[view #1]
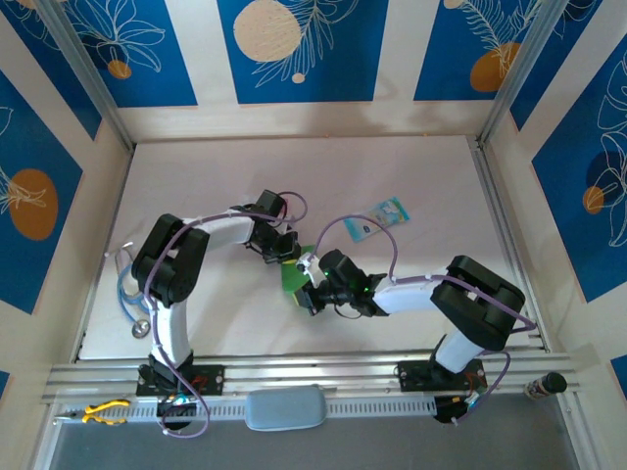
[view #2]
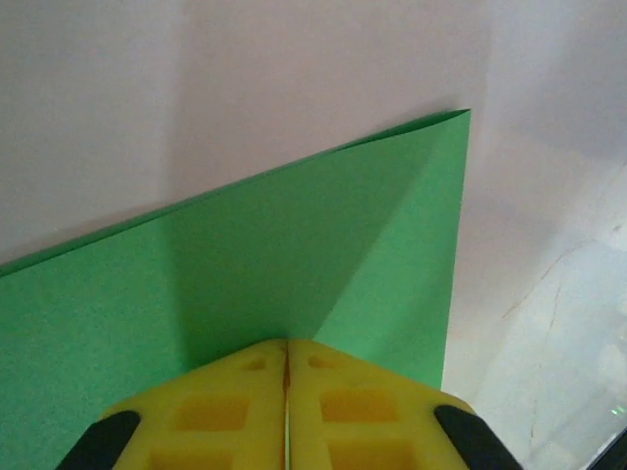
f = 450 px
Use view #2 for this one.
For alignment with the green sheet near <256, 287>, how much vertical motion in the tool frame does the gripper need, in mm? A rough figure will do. up 21
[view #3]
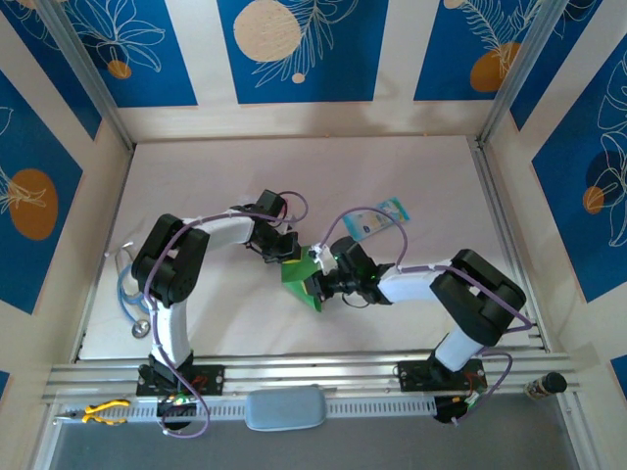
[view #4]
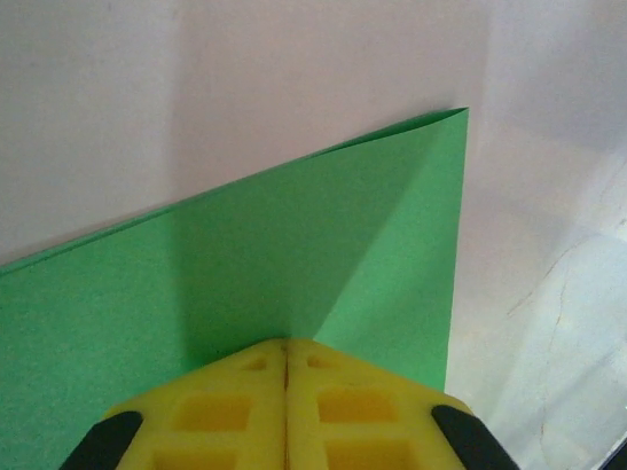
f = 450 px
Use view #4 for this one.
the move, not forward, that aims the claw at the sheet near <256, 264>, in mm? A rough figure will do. left 6 and up 25
